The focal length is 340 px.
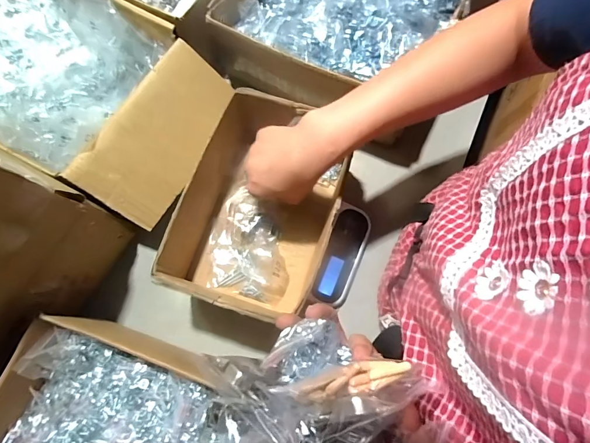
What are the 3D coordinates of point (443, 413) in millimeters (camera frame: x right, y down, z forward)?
(115, 149, 267)

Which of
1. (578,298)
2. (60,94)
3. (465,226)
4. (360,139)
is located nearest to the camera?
(578,298)

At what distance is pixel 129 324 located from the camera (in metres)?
0.477

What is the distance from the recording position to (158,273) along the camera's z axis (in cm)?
37.1

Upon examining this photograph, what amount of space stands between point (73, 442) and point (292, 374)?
0.272 m

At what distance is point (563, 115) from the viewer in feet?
0.627

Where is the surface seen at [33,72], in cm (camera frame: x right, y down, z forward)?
(-35.3, -20.1, 46.6)

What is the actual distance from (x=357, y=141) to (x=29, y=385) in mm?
429

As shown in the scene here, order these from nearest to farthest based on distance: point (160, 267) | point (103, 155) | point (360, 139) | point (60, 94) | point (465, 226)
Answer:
point (465, 226) < point (360, 139) < point (160, 267) < point (103, 155) < point (60, 94)

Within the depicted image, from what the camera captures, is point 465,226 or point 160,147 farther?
point 160,147

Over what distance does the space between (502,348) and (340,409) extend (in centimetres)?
10.0

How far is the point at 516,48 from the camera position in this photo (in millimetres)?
303

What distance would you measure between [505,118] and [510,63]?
0.418 meters

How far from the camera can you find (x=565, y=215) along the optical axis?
177 mm

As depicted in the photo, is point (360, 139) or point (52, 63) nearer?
point (360, 139)

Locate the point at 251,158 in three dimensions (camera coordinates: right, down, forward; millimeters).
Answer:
(-48, -70, 383)

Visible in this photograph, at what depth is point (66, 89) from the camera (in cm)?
47.7

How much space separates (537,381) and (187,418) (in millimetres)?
330

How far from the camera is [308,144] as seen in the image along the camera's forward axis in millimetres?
339

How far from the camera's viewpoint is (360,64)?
0.447 m

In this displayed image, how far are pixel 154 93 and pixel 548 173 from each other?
16.72 inches

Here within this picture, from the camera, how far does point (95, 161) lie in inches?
16.26

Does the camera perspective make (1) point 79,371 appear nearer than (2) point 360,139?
No
